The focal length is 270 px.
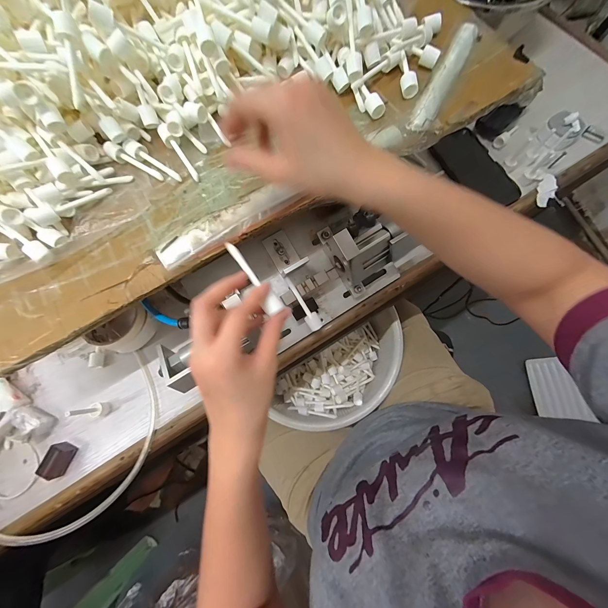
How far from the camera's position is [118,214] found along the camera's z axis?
1.046 ft

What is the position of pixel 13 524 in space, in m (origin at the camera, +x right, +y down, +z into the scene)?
(-0.378, 0.287, 0.356)

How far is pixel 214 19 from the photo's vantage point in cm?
29.9

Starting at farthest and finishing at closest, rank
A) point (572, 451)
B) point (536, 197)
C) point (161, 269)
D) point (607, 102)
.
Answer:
point (607, 102)
point (536, 197)
point (161, 269)
point (572, 451)

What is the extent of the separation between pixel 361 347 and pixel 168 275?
0.464 m

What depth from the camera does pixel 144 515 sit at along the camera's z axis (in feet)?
2.921

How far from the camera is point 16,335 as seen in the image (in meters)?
0.295

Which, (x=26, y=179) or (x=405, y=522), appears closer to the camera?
(x=405, y=522)

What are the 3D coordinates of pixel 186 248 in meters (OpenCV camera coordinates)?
(-0.124, -0.058, 0.289)

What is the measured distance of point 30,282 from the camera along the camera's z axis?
0.307 m

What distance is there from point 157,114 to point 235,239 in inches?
7.82

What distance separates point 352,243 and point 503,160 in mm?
364

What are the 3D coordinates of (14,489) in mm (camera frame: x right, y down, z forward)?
(-403, 258, 381)

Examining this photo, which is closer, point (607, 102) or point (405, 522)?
point (405, 522)

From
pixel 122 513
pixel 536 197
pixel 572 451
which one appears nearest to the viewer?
pixel 572 451

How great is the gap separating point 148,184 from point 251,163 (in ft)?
0.583

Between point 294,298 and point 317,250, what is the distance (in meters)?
0.086

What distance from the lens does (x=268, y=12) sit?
0.303m

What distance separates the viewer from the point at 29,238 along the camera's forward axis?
1.009 feet

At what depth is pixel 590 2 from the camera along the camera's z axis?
98.9cm

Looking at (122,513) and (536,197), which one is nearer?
(536,197)

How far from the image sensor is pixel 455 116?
32.9cm

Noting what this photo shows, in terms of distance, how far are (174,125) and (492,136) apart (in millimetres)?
533
